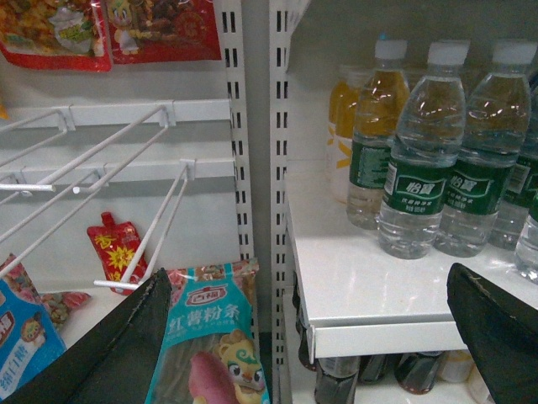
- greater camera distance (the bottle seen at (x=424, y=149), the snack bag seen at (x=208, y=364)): The snack bag
